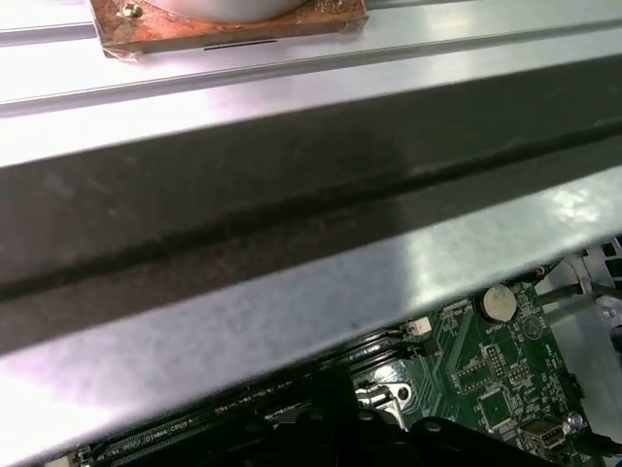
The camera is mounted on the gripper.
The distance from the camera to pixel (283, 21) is 22.3 cm.
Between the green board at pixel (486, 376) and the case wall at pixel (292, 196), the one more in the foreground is the case wall.
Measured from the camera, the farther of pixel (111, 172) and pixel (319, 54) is pixel (319, 54).
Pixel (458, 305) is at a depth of 19.9 cm.
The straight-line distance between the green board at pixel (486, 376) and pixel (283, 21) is 22.4 cm.
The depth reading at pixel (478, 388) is 19.2 cm.
